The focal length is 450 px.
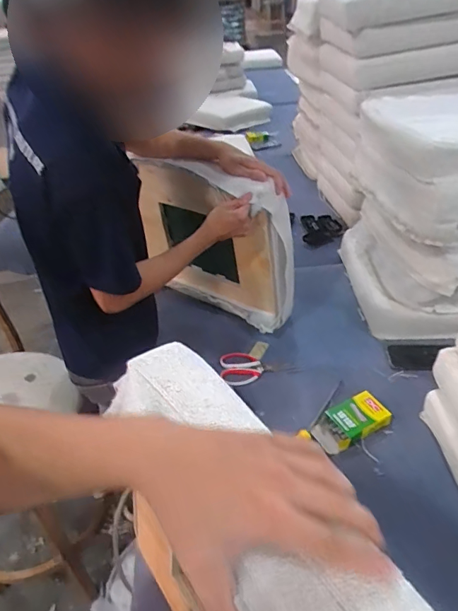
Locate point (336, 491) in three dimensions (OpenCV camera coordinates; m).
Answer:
(0.085, 0.148, 0.353)

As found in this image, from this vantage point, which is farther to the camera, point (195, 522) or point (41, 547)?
point (41, 547)

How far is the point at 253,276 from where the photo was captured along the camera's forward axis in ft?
3.823

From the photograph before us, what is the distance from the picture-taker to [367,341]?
3.746 feet

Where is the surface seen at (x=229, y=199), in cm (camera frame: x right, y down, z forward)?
(0.1, -23.3, 97.4)

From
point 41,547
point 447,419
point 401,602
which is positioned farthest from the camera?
point 41,547

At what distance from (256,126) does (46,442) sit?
2.672 meters

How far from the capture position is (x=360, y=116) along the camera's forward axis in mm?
1299

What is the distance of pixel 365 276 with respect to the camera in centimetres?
134.4

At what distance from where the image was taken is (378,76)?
53.56 inches

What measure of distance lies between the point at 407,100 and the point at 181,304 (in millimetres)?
848

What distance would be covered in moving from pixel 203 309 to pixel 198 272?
11.3 centimetres

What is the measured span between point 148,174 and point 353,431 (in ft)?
2.536

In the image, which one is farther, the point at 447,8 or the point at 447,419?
the point at 447,8

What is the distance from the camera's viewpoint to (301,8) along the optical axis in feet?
6.218

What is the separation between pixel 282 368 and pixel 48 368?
0.663 meters

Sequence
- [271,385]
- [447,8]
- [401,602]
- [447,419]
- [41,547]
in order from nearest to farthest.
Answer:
[401,602], [447,419], [271,385], [447,8], [41,547]

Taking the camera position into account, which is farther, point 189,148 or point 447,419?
point 189,148

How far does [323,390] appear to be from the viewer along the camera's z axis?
1.026 m

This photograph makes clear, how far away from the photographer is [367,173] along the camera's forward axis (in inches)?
48.24

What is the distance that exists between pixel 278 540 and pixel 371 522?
0.084 metres

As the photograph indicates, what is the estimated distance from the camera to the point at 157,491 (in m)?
0.323

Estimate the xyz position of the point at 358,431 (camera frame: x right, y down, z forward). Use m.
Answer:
(0.267, 0.259, 0.915)
